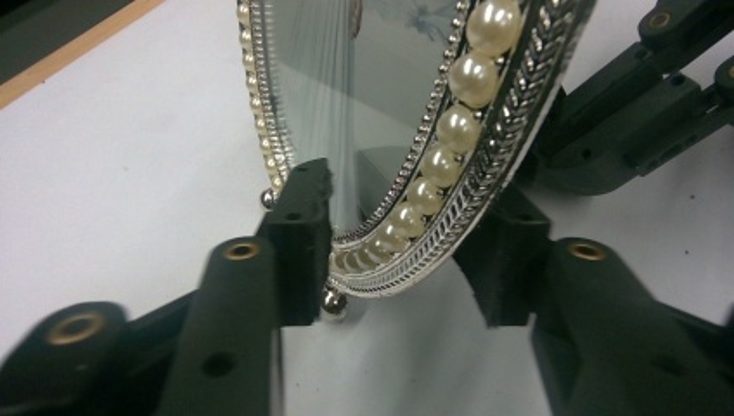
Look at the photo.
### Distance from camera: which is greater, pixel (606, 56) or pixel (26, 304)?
Pixel (606, 56).

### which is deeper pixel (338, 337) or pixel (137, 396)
Pixel (338, 337).

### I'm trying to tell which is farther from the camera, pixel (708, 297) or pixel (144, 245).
Pixel (144, 245).

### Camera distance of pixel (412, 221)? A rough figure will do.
8 cm.

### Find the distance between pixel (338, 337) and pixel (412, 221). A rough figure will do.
7 cm.

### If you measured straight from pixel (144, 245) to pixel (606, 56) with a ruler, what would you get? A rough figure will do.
24 cm.

